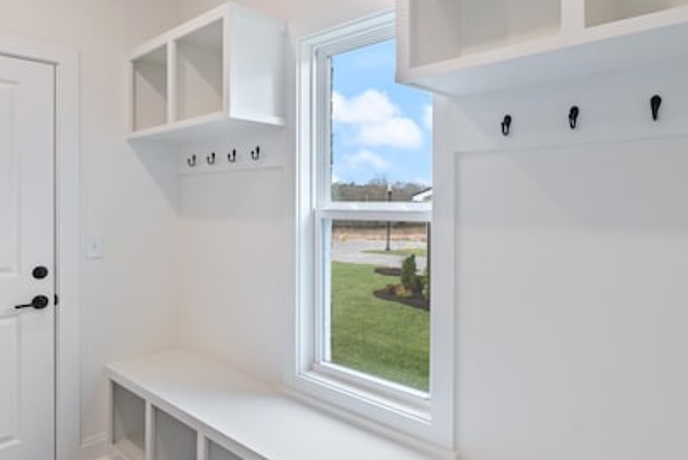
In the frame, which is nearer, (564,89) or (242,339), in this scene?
(564,89)

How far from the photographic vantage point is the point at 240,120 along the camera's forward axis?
2.06m

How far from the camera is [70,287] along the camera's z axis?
2.62 m

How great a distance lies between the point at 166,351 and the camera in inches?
116

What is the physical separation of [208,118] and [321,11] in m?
0.64

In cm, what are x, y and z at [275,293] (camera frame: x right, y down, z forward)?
(-30, 28, 235)

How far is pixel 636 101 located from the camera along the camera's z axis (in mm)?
1196

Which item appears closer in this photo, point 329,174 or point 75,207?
point 329,174

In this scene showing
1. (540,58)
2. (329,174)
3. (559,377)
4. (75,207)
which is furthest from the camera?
(75,207)

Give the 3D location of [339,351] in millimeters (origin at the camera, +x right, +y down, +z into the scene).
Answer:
(-8, 515, 2214)

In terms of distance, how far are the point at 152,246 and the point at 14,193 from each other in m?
0.69

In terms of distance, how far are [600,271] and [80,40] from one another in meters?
2.60

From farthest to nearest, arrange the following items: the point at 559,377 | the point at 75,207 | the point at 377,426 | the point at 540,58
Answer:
1. the point at 75,207
2. the point at 377,426
3. the point at 559,377
4. the point at 540,58

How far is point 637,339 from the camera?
1.25 m

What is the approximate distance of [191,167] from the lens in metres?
2.83

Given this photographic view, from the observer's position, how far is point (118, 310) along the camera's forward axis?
2796 millimetres

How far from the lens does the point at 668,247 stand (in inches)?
46.6

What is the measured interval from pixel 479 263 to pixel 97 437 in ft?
7.36

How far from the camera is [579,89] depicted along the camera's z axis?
4.24 feet

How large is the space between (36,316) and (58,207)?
1.69ft

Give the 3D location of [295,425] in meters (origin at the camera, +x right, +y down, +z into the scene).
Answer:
(-0.17, 0.72, 1.97)

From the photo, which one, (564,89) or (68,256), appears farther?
(68,256)

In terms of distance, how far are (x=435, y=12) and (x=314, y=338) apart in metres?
1.44
